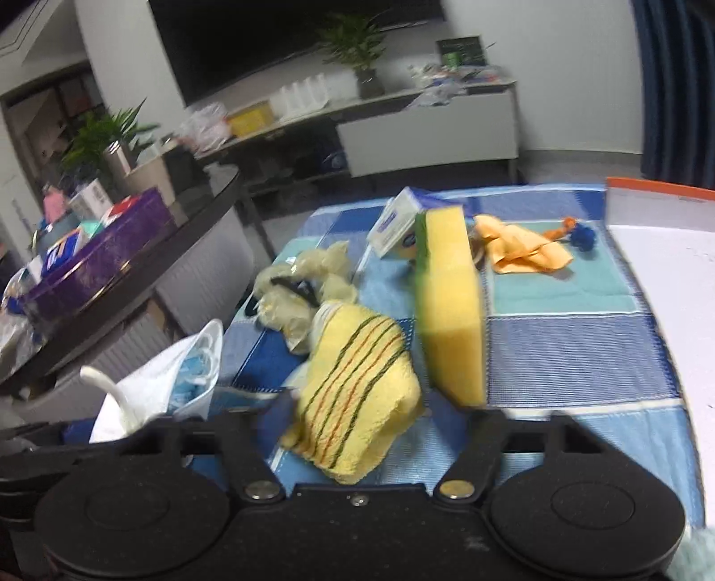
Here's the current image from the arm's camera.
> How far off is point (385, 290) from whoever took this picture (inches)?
10.3
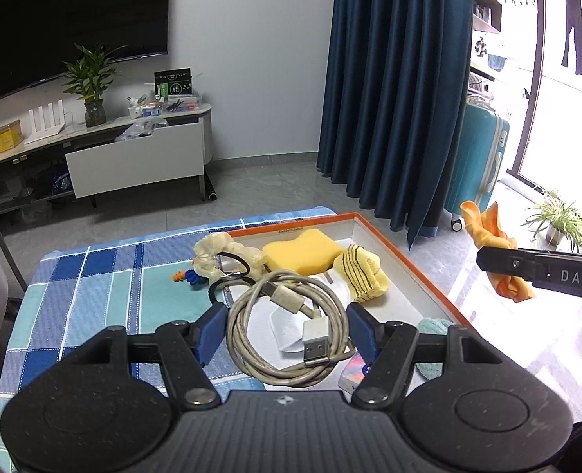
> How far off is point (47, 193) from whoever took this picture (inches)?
41.0
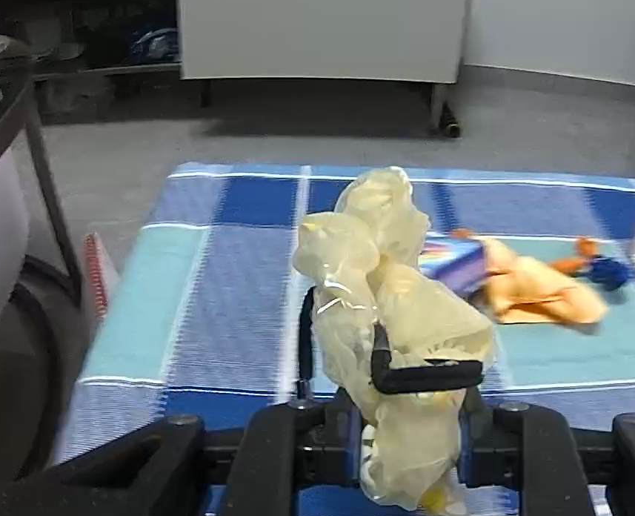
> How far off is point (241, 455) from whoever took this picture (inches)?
3.4
